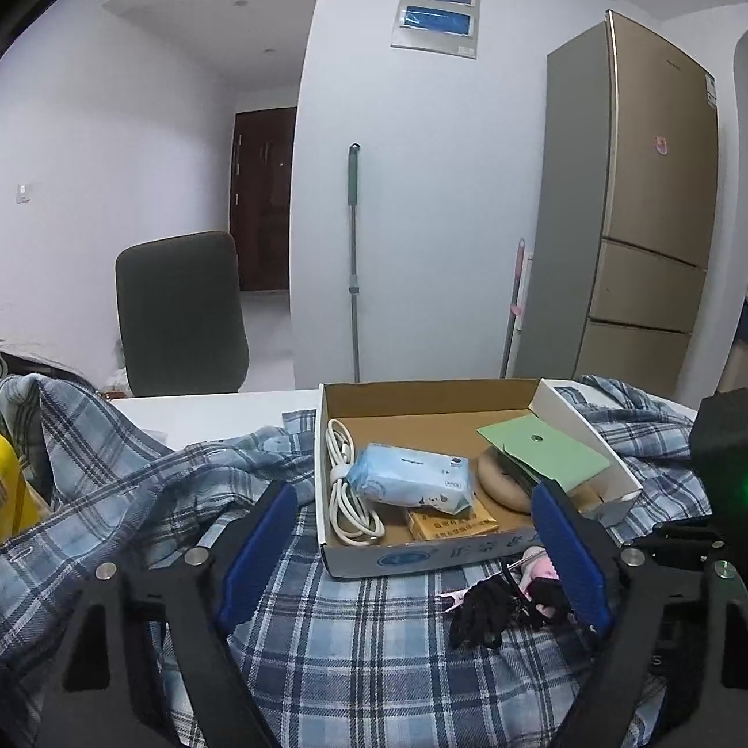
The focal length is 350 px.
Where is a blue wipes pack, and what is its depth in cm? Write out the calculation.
Location: (413, 479)
Endpoints: (350, 469), (471, 488)
Apparent size = sqrt((471 - 350)^2 + (488 - 469)^2) = 122 px
Real size ≈ 8.1 cm
Depth = focal length * real size / apparent size = 350 * 8.1 / 122 = 23.2 cm
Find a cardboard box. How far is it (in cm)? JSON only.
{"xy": [432, 416], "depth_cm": 36.7}
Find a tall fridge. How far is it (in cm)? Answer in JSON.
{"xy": [630, 162], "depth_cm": 71.2}
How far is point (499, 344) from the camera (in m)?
1.496
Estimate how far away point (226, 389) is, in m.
1.027
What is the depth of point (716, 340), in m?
1.143
